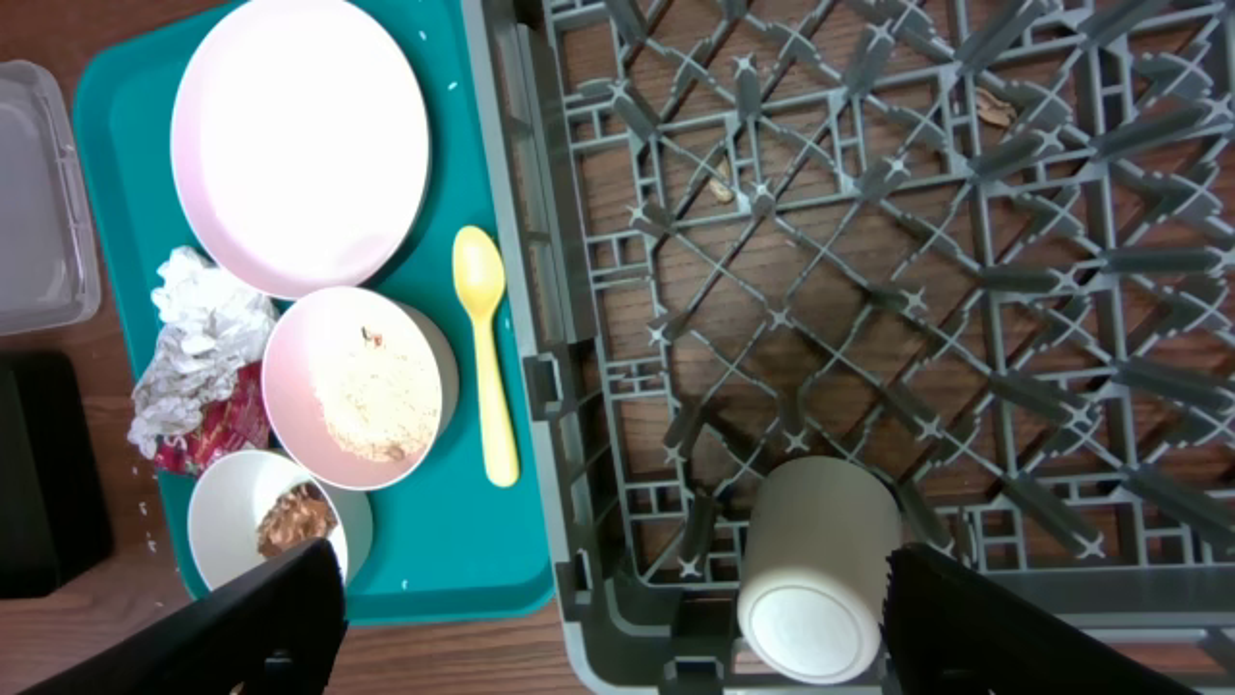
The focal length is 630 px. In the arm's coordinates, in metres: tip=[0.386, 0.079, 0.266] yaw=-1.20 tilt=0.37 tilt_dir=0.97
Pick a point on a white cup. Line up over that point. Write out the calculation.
White cup: pixel (824, 520)
Spot straight below the gripper: (716, 352)
Offset right in the image ~ 0.054 m
Offset up in the image ~ -0.063 m
Image right, in the arm's axes = (cos(yaw), sin(yaw)) = (cos(-1.20), sin(-1.20)) = (0.362, -0.932)
Image up, in the arm's axes = (-sin(yaw), cos(yaw)) = (0.932, 0.362)
Move = offset right * image right + offset up * image up = 0.054 * (0.362, -0.932) + (-0.063) * (0.932, 0.362) = (-0.039, -0.073) m
Target = tip + move = (0.386, 0.079) + (-0.039, -0.073) = (0.347, 0.006) m
Distance to move = sqrt((-0.039)**2 + (-0.073)**2) = 0.083 m
Already lined up (within 0.02 m)? 0.083 >= 0.02, so no
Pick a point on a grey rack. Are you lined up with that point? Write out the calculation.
Grey rack: pixel (975, 344)
Spot straight below the gripper: (716, 352)
Offset right in the image ~ 0.130 m
Offset up in the image ~ 0.009 m
Image right, in the arm's axes = (cos(yaw), sin(yaw)) = (cos(-1.20), sin(-1.20)) = (0.362, -0.932)
Image up, in the arm's axes = (-sin(yaw), cos(yaw)) = (0.932, 0.362)
Move = offset right * image right + offset up * image up = 0.130 * (0.362, -0.932) + 0.009 * (0.932, 0.362) = (0.055, -0.118) m
Target = tip + move = (0.386, 0.079) + (0.055, -0.118) = (0.441, -0.039) m
Distance to move = sqrt(0.055**2 + (-0.118)**2) = 0.130 m
Lined up (within 0.02 m)? 0.130 >= 0.02, so no
